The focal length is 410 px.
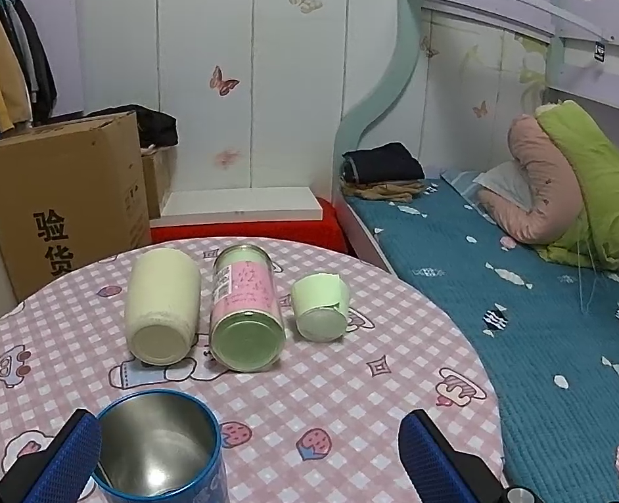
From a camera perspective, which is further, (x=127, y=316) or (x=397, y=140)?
(x=397, y=140)

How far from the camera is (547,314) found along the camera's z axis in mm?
993

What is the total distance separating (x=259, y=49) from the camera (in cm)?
156.5

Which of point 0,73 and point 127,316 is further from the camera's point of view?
point 0,73

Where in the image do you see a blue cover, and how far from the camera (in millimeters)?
(578, 327), 943 millimeters

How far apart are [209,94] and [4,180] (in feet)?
3.10

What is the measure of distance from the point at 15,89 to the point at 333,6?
1296 mm

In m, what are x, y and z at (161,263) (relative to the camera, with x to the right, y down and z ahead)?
(-0.146, 0.010, 0.382)

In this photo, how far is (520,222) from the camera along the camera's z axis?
1.38m

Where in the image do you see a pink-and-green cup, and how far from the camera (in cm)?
(246,310), 33.6 cm

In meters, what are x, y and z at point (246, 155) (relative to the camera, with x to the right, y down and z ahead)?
(-0.274, -0.437, 1.770)

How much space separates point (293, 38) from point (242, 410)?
1632 millimetres

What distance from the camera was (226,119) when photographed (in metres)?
1.68

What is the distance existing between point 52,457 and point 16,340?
40.3cm

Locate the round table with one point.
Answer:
[315, 406]

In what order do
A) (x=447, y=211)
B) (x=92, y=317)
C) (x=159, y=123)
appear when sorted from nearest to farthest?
(x=92, y=317)
(x=159, y=123)
(x=447, y=211)

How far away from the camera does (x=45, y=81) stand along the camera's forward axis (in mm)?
1249

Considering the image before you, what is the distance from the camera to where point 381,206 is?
1581mm

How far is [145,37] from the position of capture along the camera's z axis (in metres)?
1.44

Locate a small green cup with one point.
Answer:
(319, 307)

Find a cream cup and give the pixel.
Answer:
[162, 305]

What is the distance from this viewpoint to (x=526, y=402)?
2.312ft
